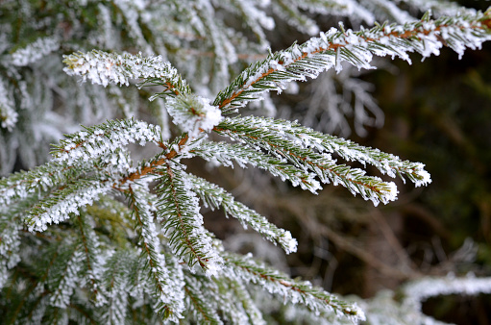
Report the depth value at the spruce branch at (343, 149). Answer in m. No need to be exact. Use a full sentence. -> The spruce branch at (343, 149) is at a depth of 0.27 m.
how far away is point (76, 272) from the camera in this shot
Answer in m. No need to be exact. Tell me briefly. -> From the lens, point (76, 272) is about 0.33 m away.
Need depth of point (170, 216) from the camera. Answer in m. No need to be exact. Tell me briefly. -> Point (170, 216) is at a depth of 0.28 m.
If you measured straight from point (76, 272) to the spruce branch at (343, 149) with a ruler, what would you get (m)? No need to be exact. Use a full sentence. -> The distance of point (76, 272) from the spruce branch at (343, 149) is about 0.20 m.
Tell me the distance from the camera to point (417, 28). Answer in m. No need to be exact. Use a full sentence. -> From the look of it, point (417, 28) is 0.25 m from the camera.
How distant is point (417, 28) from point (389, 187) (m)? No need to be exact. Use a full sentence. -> The actual distance between point (389, 187) and point (417, 28) is close to 0.09 m.
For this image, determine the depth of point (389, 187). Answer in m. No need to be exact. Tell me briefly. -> The distance from the camera to point (389, 187) is 0.27 m.
